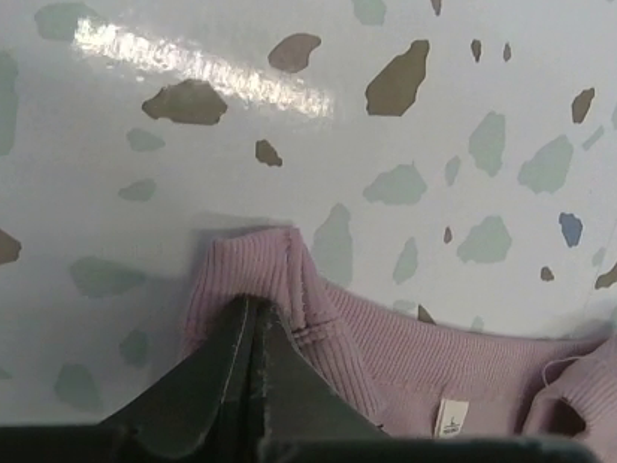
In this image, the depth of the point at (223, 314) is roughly 13.2 cm.
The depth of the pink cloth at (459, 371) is 19.8 cm.
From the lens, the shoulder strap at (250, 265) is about 14.5 cm away.
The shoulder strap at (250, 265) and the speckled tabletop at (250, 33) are 5.6 cm apart.
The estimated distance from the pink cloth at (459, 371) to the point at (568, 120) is 9.0 cm.
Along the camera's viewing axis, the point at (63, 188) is 12.5 cm out.
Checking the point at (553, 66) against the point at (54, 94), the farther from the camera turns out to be the point at (553, 66).
